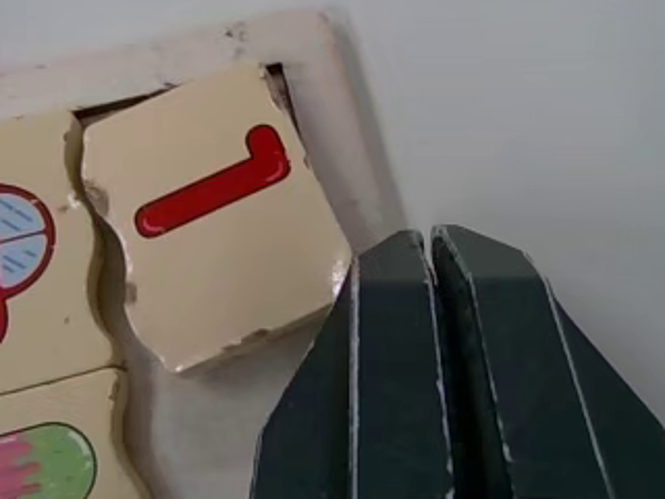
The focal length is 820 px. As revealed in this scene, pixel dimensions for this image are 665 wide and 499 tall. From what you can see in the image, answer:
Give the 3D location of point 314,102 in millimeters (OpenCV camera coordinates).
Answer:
(-3, -20, 112)

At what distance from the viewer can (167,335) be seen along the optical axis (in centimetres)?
10.0

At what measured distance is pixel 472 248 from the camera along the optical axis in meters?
0.096

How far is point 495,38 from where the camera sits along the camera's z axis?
117mm

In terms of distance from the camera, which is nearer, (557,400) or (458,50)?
(557,400)

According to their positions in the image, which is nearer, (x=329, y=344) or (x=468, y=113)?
(x=329, y=344)

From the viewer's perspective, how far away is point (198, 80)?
10.9 cm

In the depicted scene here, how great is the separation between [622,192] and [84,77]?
0.248 feet

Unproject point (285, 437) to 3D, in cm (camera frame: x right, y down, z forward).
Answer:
(-0.4, 1.6, 7.0)

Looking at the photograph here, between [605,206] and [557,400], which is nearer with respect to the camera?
[557,400]

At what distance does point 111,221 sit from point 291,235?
0.076ft

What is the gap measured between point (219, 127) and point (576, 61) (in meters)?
0.052

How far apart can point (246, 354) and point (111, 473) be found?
0.020 m

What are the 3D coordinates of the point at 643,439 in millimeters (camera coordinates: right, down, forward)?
(25, 15, 66)

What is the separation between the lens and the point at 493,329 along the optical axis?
0.251 ft

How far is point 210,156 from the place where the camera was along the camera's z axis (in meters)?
0.106

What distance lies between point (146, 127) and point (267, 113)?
0.016 m

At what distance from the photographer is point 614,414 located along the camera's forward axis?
0.068 metres

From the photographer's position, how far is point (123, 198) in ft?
0.344

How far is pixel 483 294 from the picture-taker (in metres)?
0.084

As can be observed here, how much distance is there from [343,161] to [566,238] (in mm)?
31
